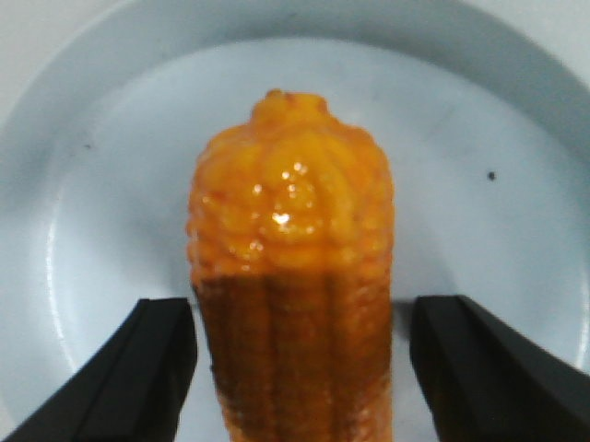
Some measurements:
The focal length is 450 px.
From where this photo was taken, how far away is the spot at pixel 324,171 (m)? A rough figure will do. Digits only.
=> 0.09
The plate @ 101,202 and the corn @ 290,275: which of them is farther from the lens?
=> plate
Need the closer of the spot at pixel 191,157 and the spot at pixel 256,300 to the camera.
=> spot at pixel 256,300
